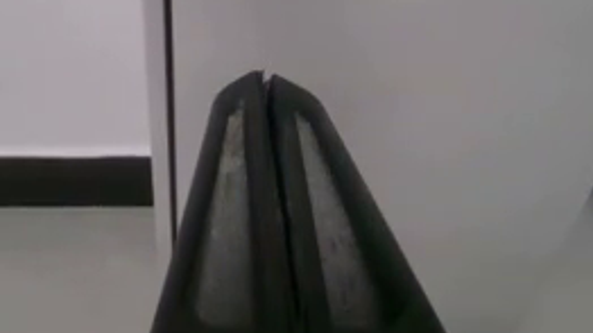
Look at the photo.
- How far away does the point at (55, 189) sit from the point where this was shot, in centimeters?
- 84.9 centimetres
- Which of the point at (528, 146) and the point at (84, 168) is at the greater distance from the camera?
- the point at (84, 168)
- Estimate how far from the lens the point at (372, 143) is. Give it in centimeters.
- 44.4 centimetres
